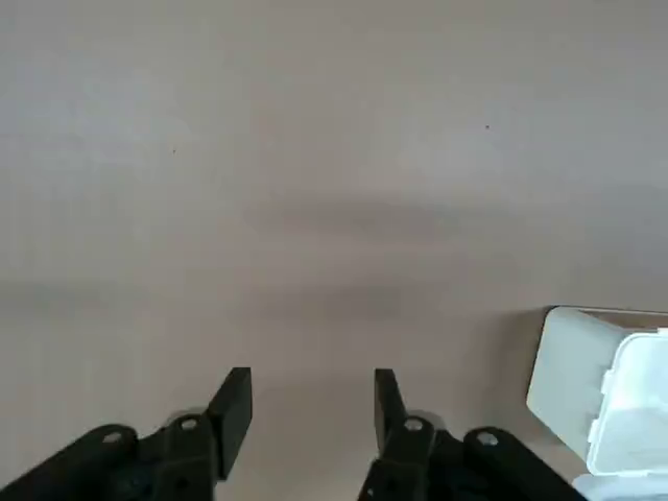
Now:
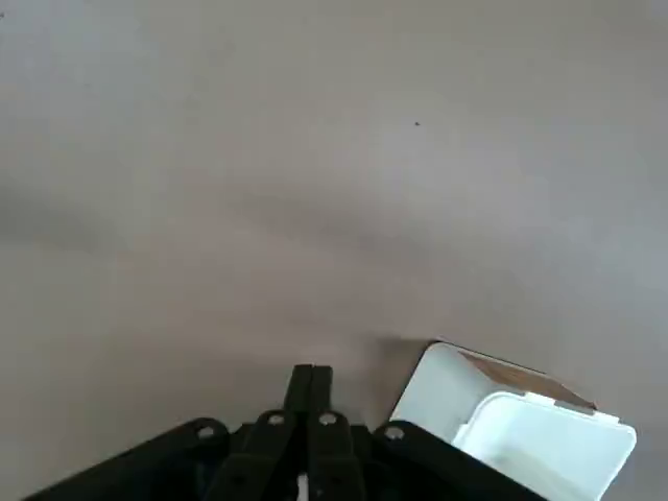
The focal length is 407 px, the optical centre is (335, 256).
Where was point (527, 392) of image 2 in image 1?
[660, 329]
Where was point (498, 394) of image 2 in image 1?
[632, 336]
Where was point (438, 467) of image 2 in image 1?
on the gripper
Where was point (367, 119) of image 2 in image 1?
[448, 134]
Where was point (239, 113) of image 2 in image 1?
[347, 162]
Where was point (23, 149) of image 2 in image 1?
[203, 238]
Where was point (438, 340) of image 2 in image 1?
[555, 305]
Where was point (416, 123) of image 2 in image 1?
[489, 125]
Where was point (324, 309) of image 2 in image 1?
[449, 302]
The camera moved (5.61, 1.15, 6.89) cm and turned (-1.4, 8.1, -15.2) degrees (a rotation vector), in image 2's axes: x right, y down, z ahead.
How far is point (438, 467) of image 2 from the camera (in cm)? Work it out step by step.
In image 1: it moves with the camera, so can't triangulate
Depth ~ 8.8 cm
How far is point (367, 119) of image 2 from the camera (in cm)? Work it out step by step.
In image 1: (448, 134)
Lens distortion: small
Corrected for the turn = (448, 134) rotated by (1.4, -8.1, 15.2) degrees = (417, 153)
Parallax in x = 417 - 367 = 50 px
Pixels from centre = 417 - 335 = 82 px
Depth = (focal length * move right - pixels from centre * move ahead) / parallax = (407 * 5.61 - 82 * 6.89) / 50 = (2283.27 - 564.98) / 50 = 1718.29 / 50 = 34.4 cm
